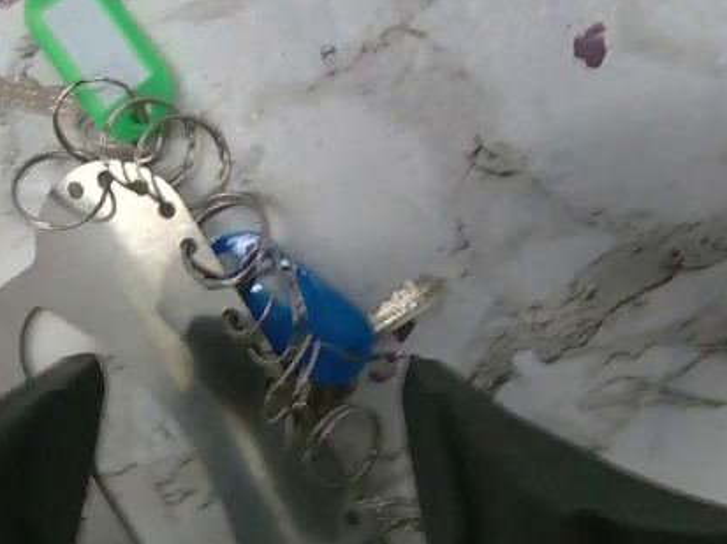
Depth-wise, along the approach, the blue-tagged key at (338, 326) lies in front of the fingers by 2.1cm.
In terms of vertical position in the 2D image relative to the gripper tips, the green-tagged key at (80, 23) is further up.
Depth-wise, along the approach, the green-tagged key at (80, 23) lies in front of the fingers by 7.9cm.
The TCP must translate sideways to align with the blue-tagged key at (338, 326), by 2.0cm right.
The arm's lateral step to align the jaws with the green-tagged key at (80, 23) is 4.4cm left.
